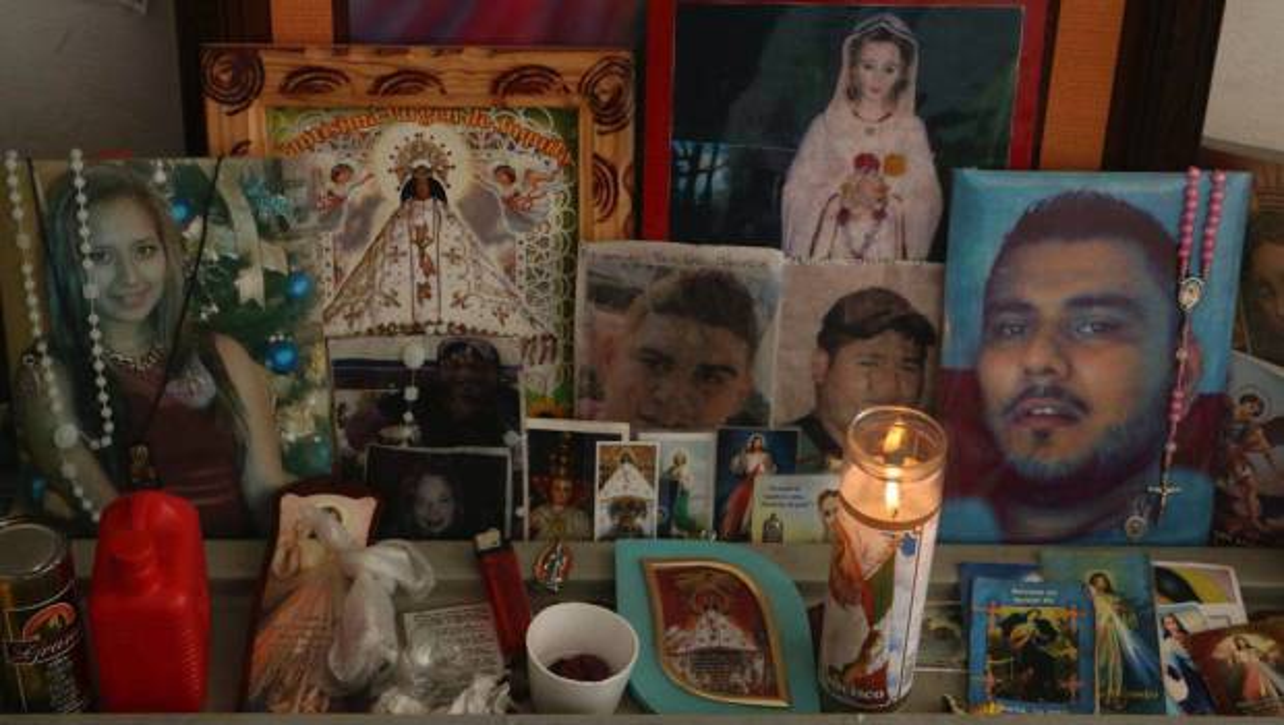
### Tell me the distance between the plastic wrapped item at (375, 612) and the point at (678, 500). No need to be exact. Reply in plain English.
About 25 centimeters, straight-line.

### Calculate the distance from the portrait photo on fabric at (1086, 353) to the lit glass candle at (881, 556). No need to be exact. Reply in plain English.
Roughly 25 centimeters.

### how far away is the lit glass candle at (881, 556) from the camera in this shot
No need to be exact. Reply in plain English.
It's roughly 136 centimeters from the lens.

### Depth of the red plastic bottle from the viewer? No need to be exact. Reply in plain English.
132 centimeters, roughly.

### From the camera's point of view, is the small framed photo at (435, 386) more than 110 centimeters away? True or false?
true

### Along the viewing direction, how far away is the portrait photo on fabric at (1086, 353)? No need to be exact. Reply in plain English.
It's 148 centimeters away.

